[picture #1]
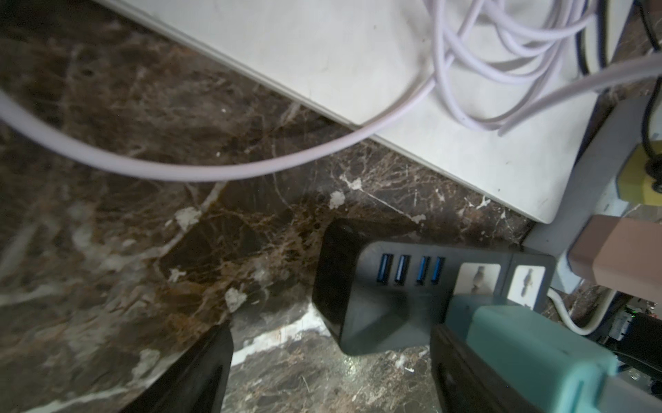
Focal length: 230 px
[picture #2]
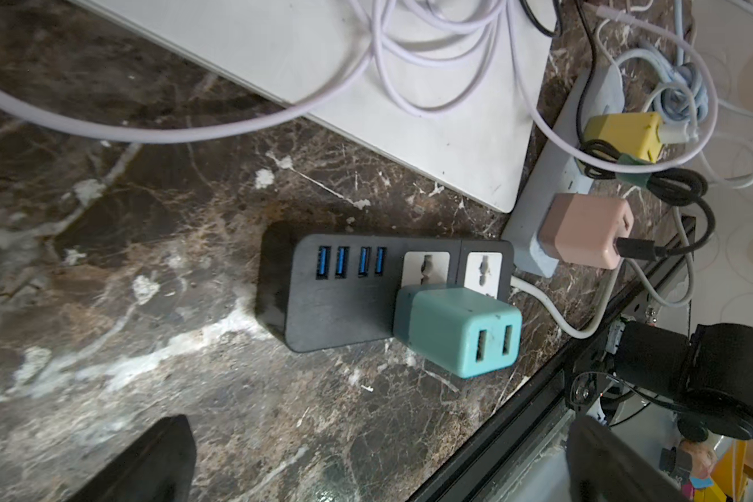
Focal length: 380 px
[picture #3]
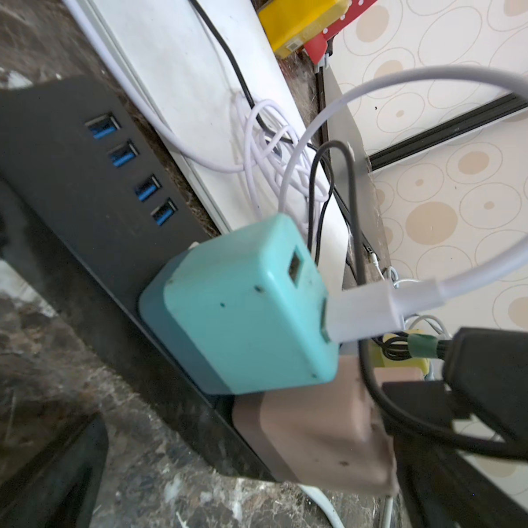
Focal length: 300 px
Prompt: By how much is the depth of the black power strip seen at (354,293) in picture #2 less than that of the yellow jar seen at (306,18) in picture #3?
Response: 4.8 inches

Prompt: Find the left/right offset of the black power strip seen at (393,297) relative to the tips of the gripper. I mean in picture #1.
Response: right: 1.1 inches

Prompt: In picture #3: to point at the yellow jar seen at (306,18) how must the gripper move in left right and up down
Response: right: 2.4 inches; up: 6.3 inches

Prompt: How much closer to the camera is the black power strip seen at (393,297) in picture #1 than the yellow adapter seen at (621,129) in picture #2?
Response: 6.9 inches

